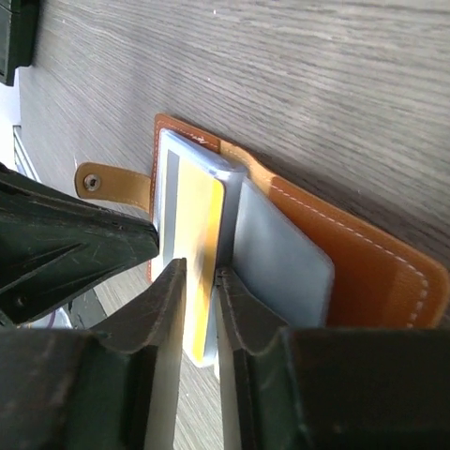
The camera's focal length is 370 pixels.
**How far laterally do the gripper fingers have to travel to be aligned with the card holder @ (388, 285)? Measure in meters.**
0.049 m right

